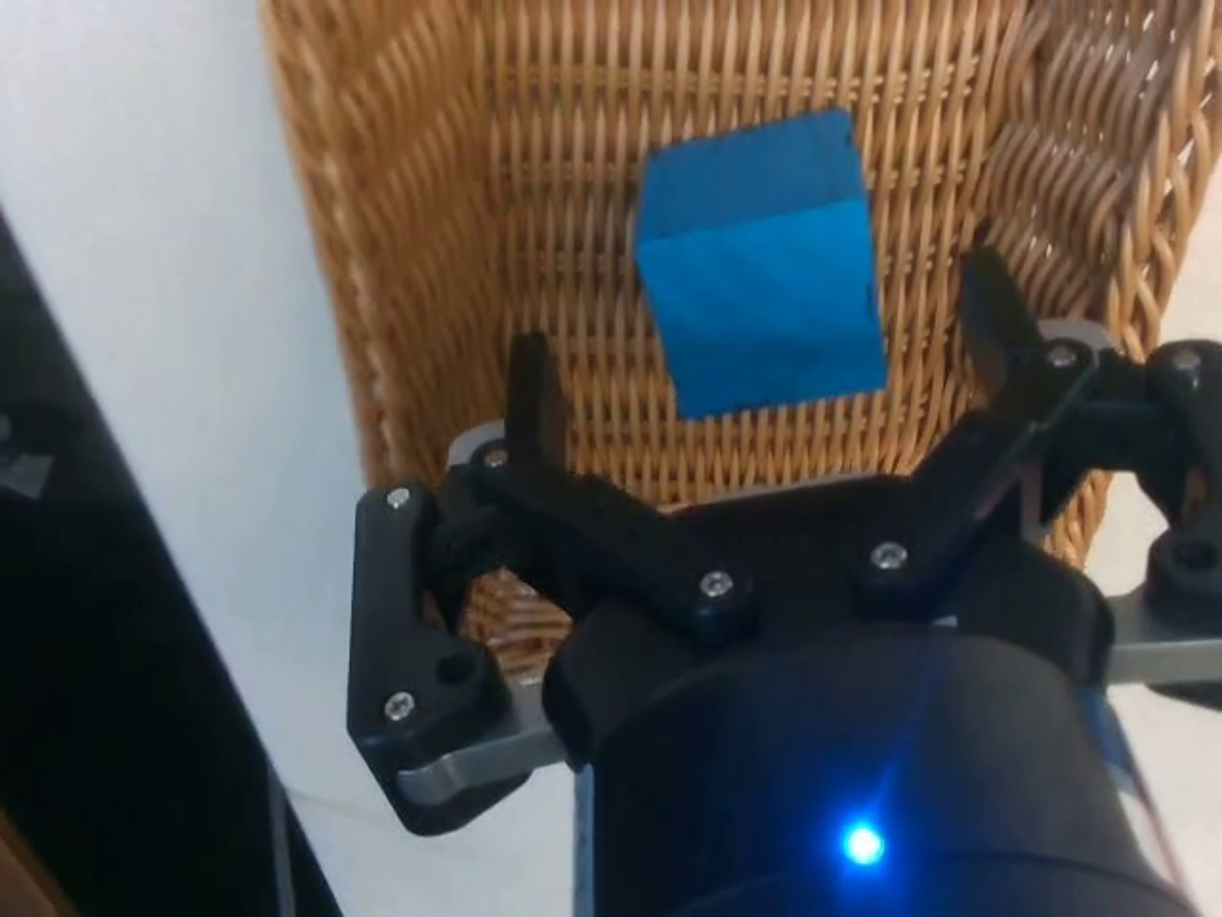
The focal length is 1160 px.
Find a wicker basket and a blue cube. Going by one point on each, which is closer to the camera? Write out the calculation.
Wicker basket: pixel (472, 134), depth ≈ 28.7 cm
Blue cube: pixel (753, 228), depth ≈ 24.3 cm
Compare the depths: 24.3 < 28.7
Closer: blue cube
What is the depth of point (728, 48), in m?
0.27
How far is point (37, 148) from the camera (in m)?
0.32
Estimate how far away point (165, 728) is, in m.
1.44
